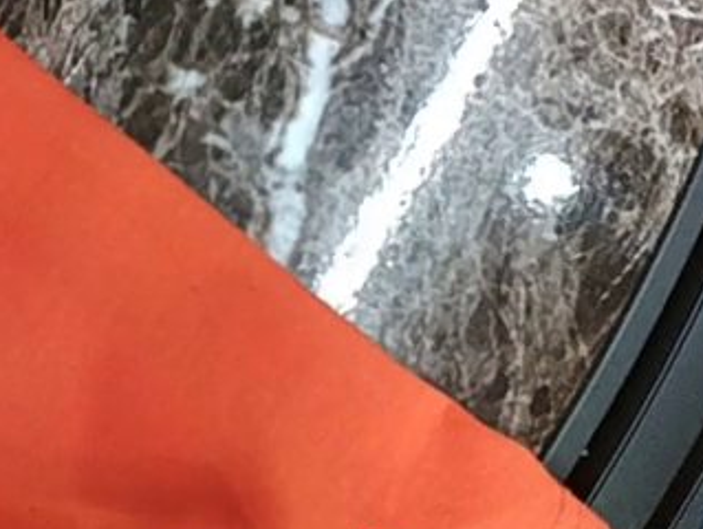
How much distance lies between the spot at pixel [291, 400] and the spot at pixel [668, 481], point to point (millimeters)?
98 mm
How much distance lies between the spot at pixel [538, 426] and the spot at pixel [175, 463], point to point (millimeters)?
73 mm
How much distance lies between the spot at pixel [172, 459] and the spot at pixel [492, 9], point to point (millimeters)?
98 mm
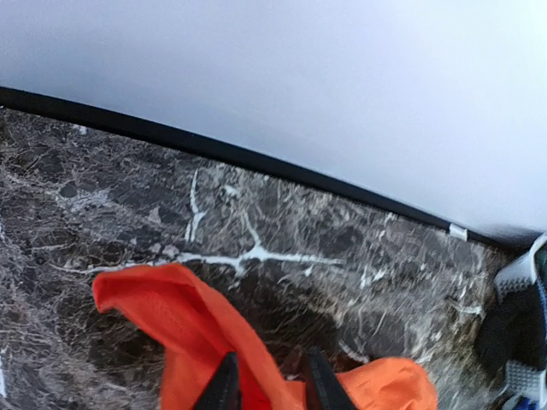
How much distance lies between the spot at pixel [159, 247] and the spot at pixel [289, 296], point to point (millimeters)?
133 mm
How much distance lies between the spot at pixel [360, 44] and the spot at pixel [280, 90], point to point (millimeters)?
81 mm
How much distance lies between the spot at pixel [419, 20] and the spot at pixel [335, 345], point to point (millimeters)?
307 mm
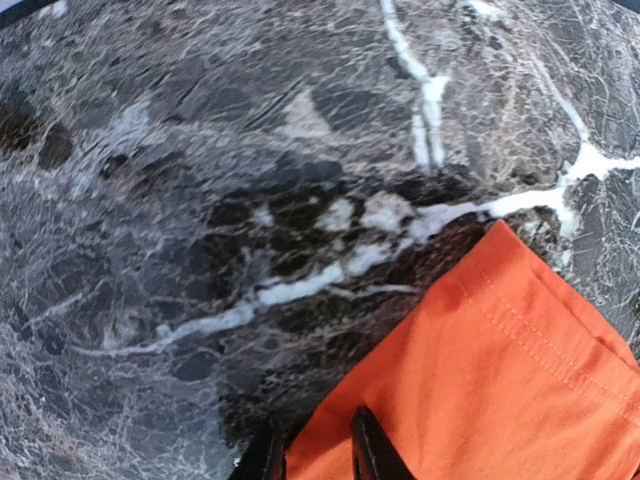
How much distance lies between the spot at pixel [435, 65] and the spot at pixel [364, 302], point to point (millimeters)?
75 mm
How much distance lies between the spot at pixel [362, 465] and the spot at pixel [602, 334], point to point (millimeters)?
97 mm
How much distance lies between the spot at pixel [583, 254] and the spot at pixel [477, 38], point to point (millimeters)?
83 mm
